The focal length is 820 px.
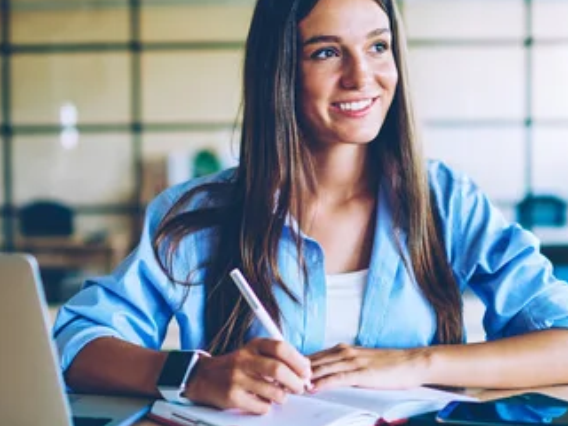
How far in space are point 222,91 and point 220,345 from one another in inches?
256

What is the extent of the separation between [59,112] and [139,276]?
6.78 m

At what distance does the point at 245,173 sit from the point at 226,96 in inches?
247

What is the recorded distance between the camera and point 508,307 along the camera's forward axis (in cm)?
145

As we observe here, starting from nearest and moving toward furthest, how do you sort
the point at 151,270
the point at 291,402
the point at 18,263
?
1. the point at 18,263
2. the point at 291,402
3. the point at 151,270

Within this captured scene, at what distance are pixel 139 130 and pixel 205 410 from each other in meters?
6.57

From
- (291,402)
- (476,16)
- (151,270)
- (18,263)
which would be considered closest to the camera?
(18,263)

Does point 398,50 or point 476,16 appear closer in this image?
point 398,50

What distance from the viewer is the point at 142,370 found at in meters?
1.19

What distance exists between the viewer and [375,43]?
1537 mm

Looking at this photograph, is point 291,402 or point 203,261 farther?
point 203,261

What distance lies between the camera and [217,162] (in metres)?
7.71

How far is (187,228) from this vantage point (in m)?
1.50

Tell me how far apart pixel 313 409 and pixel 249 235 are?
0.52 m

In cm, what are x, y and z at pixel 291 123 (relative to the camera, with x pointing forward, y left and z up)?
(154, -1, 17)

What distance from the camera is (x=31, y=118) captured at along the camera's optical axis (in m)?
7.71

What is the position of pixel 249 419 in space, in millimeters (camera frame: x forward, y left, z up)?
(1005, 42, -253)

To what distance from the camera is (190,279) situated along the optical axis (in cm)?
149

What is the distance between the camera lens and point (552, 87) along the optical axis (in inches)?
294

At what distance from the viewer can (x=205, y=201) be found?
1.57 meters

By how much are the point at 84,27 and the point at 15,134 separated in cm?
141

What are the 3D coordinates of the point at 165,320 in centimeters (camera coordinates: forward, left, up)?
(154, 22, -20)
